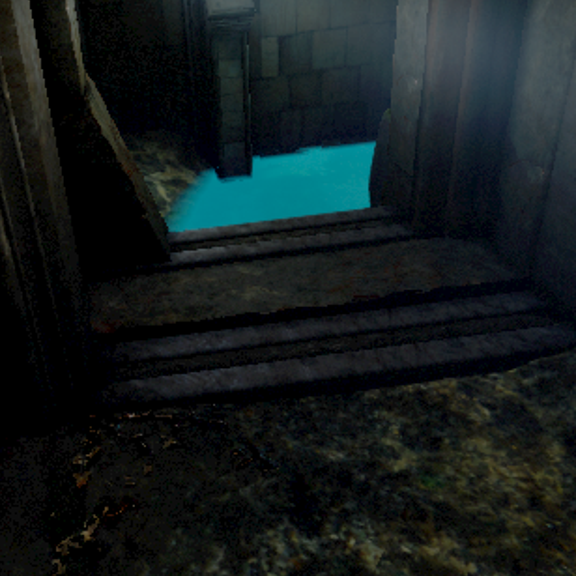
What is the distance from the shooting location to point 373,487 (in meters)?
2.48

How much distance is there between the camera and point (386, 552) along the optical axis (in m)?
2.23

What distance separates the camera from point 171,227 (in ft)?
28.2

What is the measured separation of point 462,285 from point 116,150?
2.18 metres

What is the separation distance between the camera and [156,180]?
9.66 meters

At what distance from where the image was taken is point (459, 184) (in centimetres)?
393

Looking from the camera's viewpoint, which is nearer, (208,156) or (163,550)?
(163,550)

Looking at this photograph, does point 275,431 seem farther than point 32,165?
Yes

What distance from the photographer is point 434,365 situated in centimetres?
306

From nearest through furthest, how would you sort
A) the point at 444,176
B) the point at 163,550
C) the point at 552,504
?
the point at 163,550, the point at 552,504, the point at 444,176

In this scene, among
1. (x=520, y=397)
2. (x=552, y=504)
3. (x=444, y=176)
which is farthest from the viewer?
(x=444, y=176)

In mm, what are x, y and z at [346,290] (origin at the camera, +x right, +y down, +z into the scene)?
(305, 5, 3564)

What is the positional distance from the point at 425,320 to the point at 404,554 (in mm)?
1381

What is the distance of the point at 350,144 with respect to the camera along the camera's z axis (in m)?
11.6

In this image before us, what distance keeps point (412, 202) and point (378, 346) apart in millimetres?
1399

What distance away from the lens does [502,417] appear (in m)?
2.89

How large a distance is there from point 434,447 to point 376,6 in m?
9.50

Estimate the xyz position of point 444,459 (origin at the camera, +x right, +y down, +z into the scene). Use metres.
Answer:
(0.60, 0.68, 2.66)

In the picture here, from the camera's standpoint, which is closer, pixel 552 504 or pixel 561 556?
pixel 561 556

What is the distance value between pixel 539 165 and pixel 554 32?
0.67m

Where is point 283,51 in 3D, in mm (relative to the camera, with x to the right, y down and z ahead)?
(-127, -4135, 10368)

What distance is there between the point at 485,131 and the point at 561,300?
1.08m

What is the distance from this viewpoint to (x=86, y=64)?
937 centimetres
